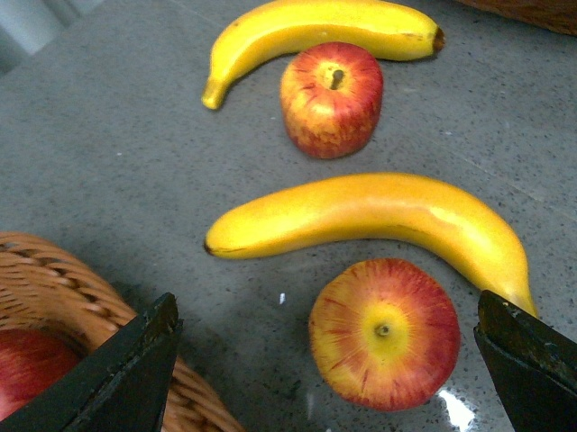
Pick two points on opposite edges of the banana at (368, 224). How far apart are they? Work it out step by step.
Real size: about 15.6 cm
Endpoints: (247, 202), (525, 254)
Size in pixels = sqrt((525 - 247)^2 + (254 - 202)^2) = 283 px
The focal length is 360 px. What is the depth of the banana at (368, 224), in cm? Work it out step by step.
Depth = focal length * real size / size in pixels = 360 * 15.6 / 283 = 19.8 cm
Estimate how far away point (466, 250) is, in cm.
19.2
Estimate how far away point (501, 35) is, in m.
0.284
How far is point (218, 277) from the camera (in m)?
0.242
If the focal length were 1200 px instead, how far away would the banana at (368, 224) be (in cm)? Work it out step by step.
Depth = focal length * real size / size in pixels = 1200 * 15.6 / 283 = 66.1 cm
